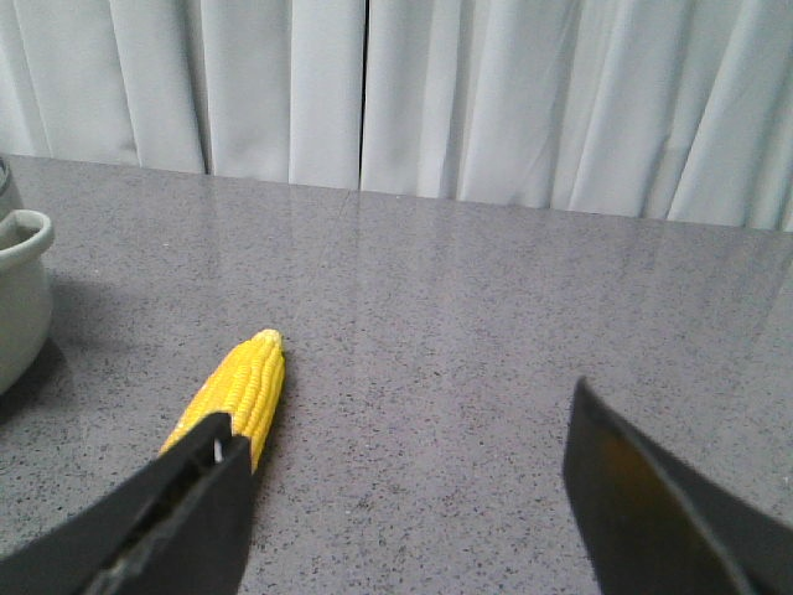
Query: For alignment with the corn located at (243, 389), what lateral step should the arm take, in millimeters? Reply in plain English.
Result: Centering the tool tip on the corn located at (243, 389) calls for a sideways translation of 96mm to the left.
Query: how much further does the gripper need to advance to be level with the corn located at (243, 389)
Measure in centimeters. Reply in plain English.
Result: In the gripper's forward direction, the gap from the tips to the corn located at (243, 389) measures 22.8cm.
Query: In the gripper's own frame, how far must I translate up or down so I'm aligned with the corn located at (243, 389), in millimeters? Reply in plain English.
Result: The up/down move of the end effector in its own frame that lines it up with the corn located at (243, 389) is 121mm down.
